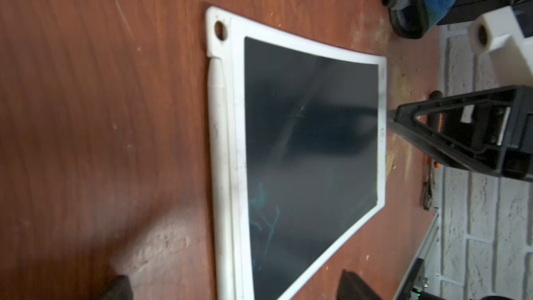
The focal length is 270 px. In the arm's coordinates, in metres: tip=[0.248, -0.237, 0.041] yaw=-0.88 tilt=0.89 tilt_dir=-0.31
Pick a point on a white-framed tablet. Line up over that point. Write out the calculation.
White-framed tablet: pixel (297, 93)
Going straight down, the gripper lands at: (190, 255)
Error right in the image ≈ 0.079 m
Error up in the image ≈ 0.070 m
Image right, in the arm's axes = (cos(yaw), sin(yaw)) = (cos(-0.88), sin(-0.88)) = (0.637, -0.771)
Image up, in the arm's axes = (-sin(yaw), cos(yaw)) = (0.771, 0.637)
Move = error right × image right + error up × image up = 0.079 × (0.637, -0.771) + 0.070 × (0.771, 0.637) = (0.104, -0.016) m
New position = tip + move = (0.248, -0.237) + (0.104, -0.016) = (0.352, -0.253) m
Length of the move = √(0.104² + (-0.016)²) = 0.105 m
Lined up before the move (within 0.02 m)? 0.105 ≥ 0.02, so no
